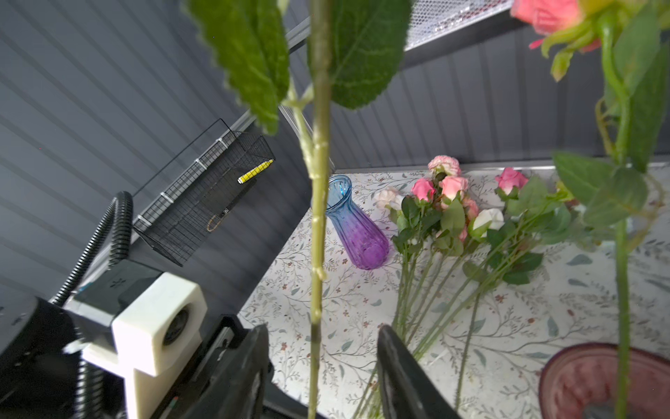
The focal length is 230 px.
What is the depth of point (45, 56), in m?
0.487
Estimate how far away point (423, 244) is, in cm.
52.3
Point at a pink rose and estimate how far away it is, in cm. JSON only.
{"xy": [510, 179], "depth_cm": 48.6}
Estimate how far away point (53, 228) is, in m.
0.511
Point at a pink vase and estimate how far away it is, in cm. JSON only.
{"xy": [578, 381], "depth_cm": 17.8}
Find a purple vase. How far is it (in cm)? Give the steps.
Location: (364, 240)
Endpoints: (337, 233), (366, 214)
Span in pixels = √((366 − 337)² + (233 − 214)²) = 35 px
Real span ≈ 7.7 cm
Depth = focal length × real span ÷ span in pixels = 230 × 7.7 ÷ 35 = 50.6 cm
